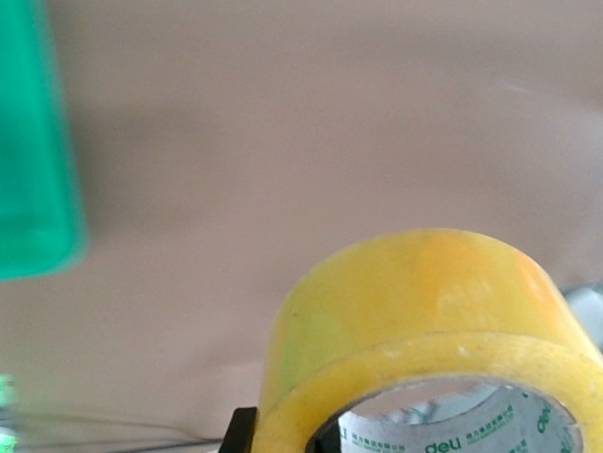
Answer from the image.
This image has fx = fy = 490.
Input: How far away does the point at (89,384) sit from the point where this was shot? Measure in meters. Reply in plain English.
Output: The estimated depth of the point at (89,384) from the camera is 0.594 meters.
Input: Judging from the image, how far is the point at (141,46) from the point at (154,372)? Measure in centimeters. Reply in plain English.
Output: The actual distance between the point at (141,46) and the point at (154,372) is close to 40.5 centimeters.
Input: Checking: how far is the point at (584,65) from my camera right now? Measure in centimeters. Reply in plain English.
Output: The distance from the camera to the point at (584,65) is 60.2 centimeters.
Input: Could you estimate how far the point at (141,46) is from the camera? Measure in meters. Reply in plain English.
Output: Looking through the camera, the point at (141,46) is about 0.407 meters away.
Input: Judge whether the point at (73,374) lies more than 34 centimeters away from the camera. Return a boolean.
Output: true
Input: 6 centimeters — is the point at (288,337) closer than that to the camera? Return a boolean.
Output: false
